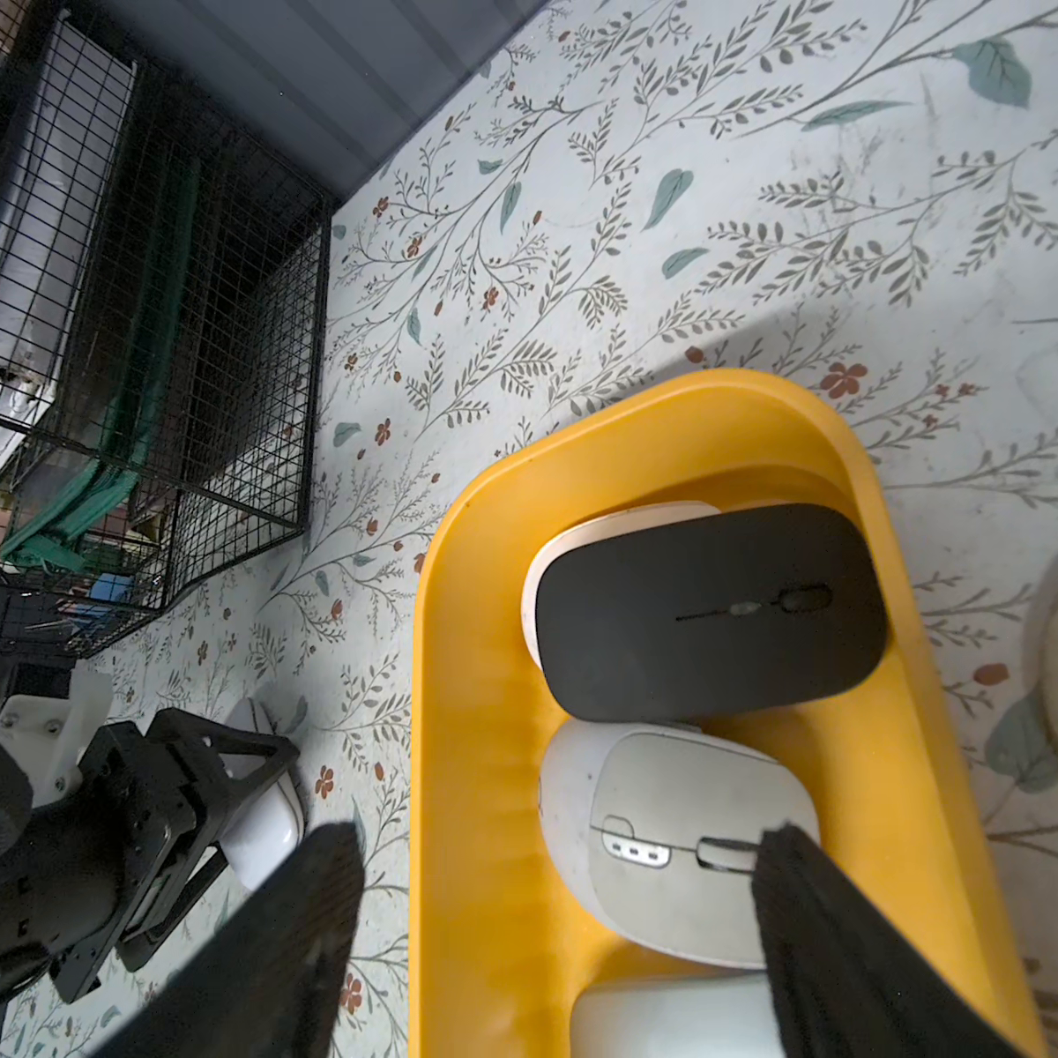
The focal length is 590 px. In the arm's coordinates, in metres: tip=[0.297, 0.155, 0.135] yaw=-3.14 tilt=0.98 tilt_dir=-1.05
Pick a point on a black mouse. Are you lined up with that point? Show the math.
Black mouse: at (704, 614)
Where the gripper would land if lowered vertically: (799, 803)
Offset right in the picture ≈ -0.009 m
Offset up in the picture ≈ 0.051 m
Picture right, in the arm's axes = (cos(yaw), sin(yaw)) = (cos(-3.14), sin(-3.14)) = (-1.000, -0.002)
Picture up, in the arm's axes = (-sin(yaw), cos(yaw)) = (0.002, -1.000)
Move = offset right × picture right + offset up × picture up = -0.009 × (-1.000, -0.002) + 0.051 × (0.002, -1.000) = (0.009, -0.051) m
Target = tip + move = (0.297, 0.155) + (0.009, -0.051) = (0.306, 0.104) m
Length of the move = √(0.009² + (-0.051)²) = 0.052 m
Lined up (within 0.02 m)? 0.052 ≥ 0.02, so no
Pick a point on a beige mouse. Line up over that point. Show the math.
Beige mouse: at (677, 843)
Where the gripper would land if lowered vertically: (799, 803)
Offset right in the picture ≈ -0.025 m
Offset up in the picture ≈ -0.010 m
Picture right, in the arm's axes = (cos(yaw), sin(yaw)) = (cos(-3.14), sin(-3.14)) = (-1.000, -0.002)
Picture up, in the arm's axes = (-sin(yaw), cos(yaw)) = (0.002, -1.000)
Move = offset right × picture right + offset up × picture up = -0.025 × (-1.000, -0.002) + (-0.010) × (0.002, -1.000) = (0.025, 0.010) m
Target = tip + move = (0.297, 0.155) + (0.025, 0.010) = (0.322, 0.165) m
Length of the move = √(0.025² + 0.010²) = 0.027 m
Lined up already (within 0.02 m)? 0.027 ≥ 0.02, so no
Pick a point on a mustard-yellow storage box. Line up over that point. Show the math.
Mustard-yellow storage box: at (474, 733)
Where the gripper would land if lowered vertically: (799, 803)
Offset right in the picture ≈ -0.108 m
Offset up in the picture ≈ 0.019 m
Picture right, in the arm's axes = (cos(yaw), sin(yaw)) = (cos(-3.14), sin(-3.14)) = (-1.000, -0.002)
Picture up, in the arm's axes = (-sin(yaw), cos(yaw)) = (0.002, -1.000)
Move = offset right × picture right + offset up × picture up = -0.108 × (-1.000, -0.002) + 0.019 × (0.002, -1.000) = (0.108, -0.019) m
Target = tip + move = (0.297, 0.155) + (0.108, -0.019) = (0.405, 0.136) m
Length of the move = √(0.108² + (-0.019)²) = 0.110 m
Lined up already (within 0.02 m)? 0.110 ≥ 0.02, so no
